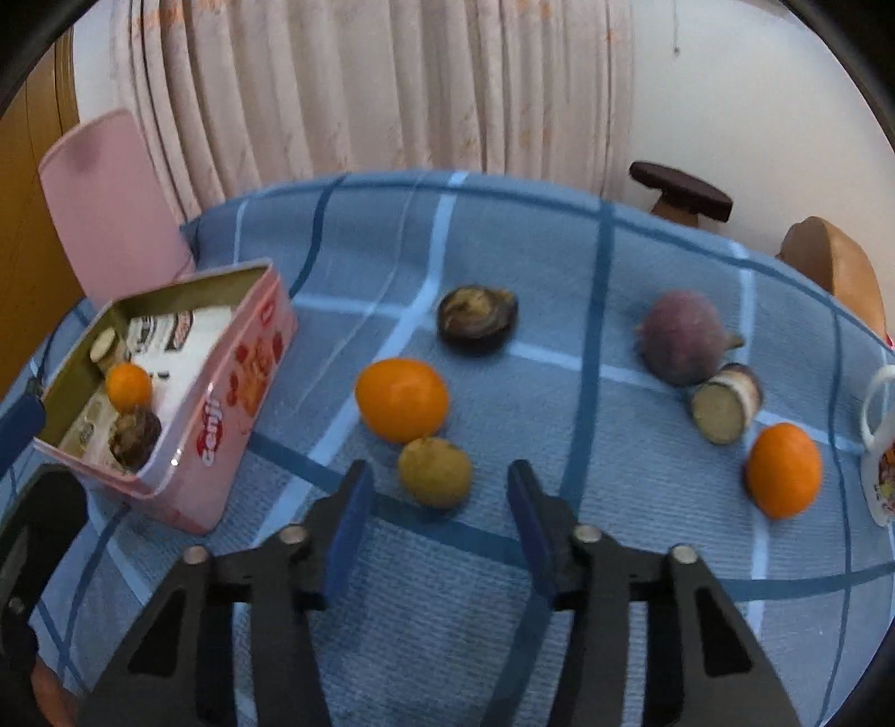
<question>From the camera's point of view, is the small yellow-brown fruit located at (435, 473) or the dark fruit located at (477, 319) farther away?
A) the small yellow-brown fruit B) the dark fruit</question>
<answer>B</answer>
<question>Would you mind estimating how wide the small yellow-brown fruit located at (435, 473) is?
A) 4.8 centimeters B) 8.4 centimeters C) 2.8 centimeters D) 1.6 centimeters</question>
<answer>C</answer>
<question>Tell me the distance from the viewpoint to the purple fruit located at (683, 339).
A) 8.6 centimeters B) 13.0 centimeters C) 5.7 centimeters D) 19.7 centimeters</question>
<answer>B</answer>
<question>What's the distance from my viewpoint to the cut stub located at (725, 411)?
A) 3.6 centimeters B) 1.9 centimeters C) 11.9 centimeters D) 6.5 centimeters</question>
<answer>C</answer>
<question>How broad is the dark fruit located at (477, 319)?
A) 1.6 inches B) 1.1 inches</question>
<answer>A</answer>
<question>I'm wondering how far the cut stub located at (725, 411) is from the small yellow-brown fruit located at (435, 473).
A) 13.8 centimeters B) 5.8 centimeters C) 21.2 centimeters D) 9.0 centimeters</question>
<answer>A</answer>
